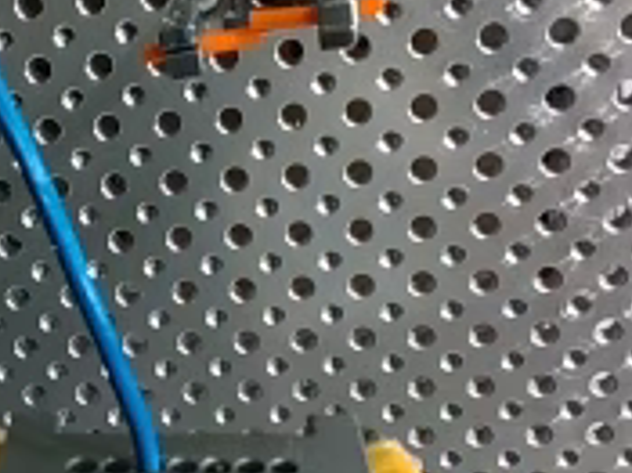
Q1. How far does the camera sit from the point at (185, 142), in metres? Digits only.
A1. 0.353

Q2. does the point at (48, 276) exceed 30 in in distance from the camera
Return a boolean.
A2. false

